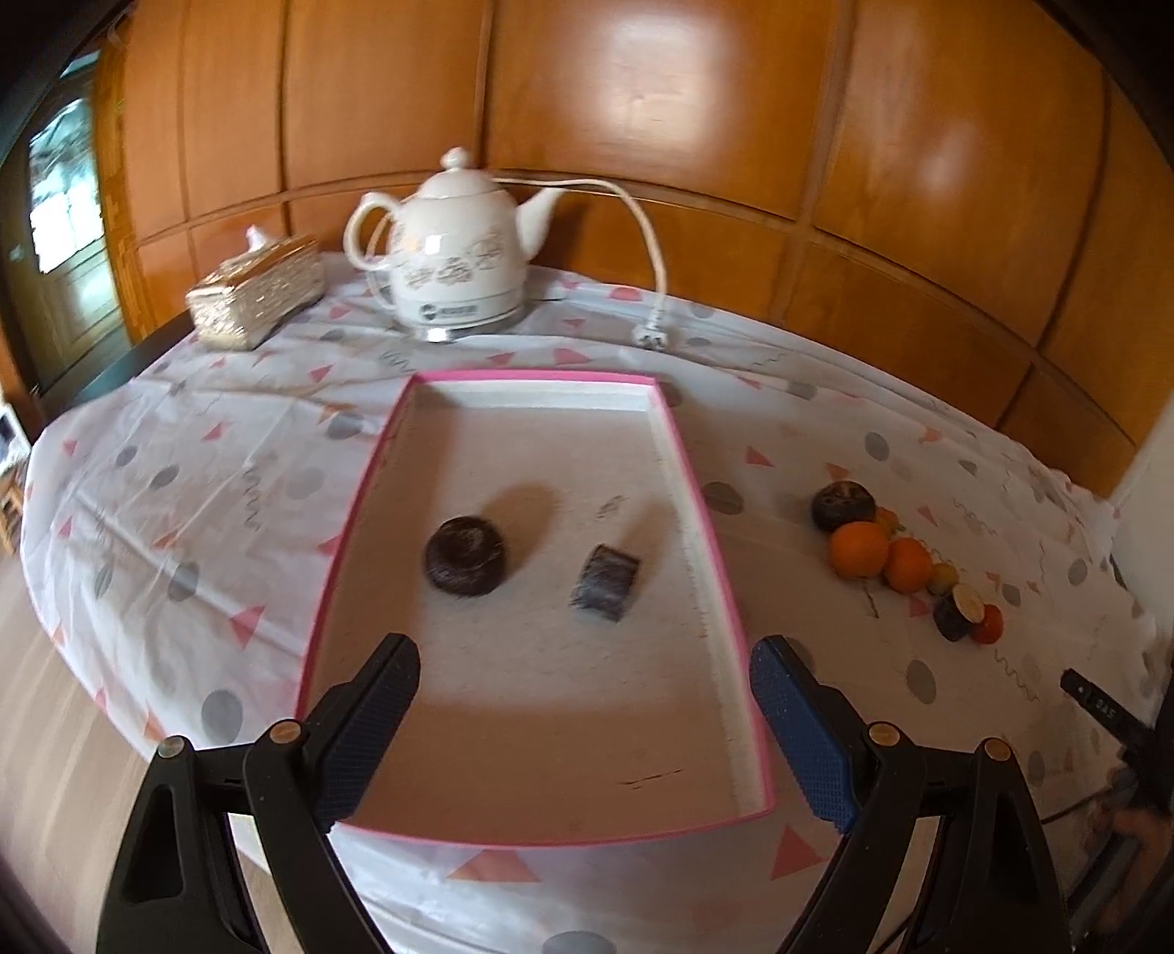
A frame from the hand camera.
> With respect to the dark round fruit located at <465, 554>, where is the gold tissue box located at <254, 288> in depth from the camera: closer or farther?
Farther.
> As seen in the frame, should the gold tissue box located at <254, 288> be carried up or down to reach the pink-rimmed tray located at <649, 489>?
Down.
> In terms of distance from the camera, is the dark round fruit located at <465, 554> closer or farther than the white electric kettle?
Closer.
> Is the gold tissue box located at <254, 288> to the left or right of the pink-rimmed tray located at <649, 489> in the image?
Left.
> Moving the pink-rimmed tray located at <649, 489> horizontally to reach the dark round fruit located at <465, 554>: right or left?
Left.
